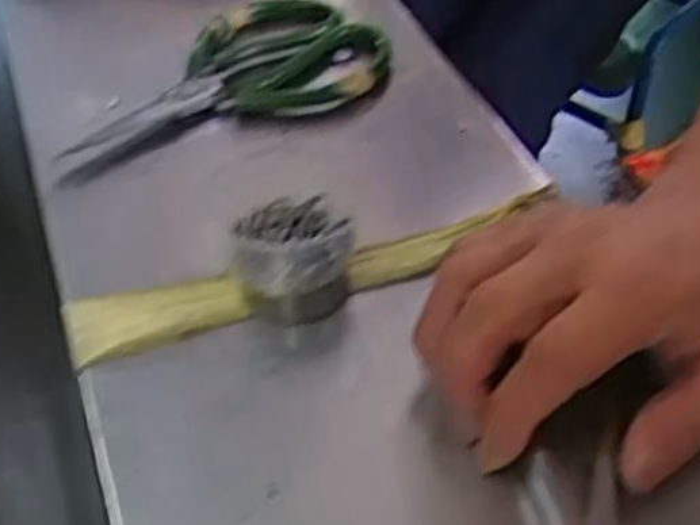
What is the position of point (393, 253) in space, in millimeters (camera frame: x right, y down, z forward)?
(19, -4, 425)

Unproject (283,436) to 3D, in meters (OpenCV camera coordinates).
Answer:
(-0.024, 0.063, 0.355)

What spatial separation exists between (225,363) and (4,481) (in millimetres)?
102

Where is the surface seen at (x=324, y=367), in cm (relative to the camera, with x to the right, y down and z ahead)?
(-1.0, 4.1, 38.1)

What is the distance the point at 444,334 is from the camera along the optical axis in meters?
0.347

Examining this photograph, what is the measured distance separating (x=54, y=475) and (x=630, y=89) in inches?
36.42

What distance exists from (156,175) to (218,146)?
0.036 metres

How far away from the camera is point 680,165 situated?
0.420 m

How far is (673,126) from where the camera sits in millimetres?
1183

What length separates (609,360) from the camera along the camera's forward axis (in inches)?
13.06

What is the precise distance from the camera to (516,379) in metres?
0.335

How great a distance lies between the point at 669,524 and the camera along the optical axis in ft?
1.075

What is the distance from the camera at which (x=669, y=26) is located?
113.2cm

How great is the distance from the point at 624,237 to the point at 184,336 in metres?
0.174

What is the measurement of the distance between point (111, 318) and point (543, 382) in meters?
0.175

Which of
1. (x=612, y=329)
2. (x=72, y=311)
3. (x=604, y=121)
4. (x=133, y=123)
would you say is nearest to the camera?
(x=612, y=329)

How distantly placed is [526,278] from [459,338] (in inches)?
1.26

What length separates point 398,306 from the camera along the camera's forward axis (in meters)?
0.405

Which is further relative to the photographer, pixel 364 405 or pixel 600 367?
pixel 364 405

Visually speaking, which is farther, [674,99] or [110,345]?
[674,99]

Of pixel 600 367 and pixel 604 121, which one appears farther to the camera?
pixel 604 121

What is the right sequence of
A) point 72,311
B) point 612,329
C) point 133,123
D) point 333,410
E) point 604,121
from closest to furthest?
point 612,329 < point 333,410 < point 72,311 < point 133,123 < point 604,121

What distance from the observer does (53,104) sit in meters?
0.657
